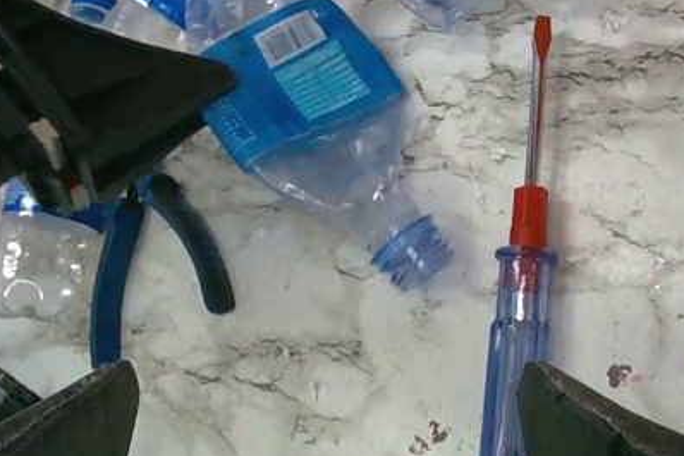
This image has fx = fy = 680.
**Question:** Do I correct left or right to get aligned with the screwdriver? Use a full sentence.
**Answer:** With respect to the fingers, the screwdriver is located on the right.

**Question:** How far off is the screwdriver from whoever took this picture? Use a full sentence.
**Answer:** The distance from the camera to the screwdriver is 25.6 cm.

